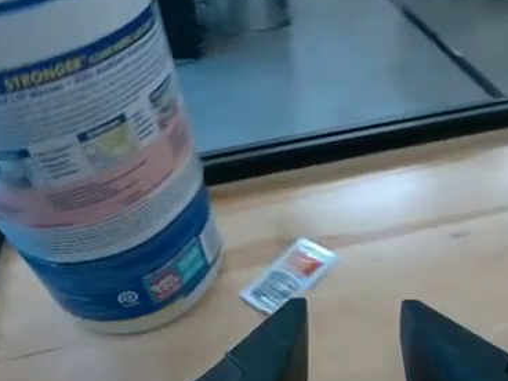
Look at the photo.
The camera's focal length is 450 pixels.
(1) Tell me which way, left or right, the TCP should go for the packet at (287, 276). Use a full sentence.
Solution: Relative to my fingers, the packet at (287, 276) is on my left.
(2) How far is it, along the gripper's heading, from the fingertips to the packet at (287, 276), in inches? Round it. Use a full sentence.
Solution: The approach depth from the fingertips to the packet at (287, 276) is about 7 inches.
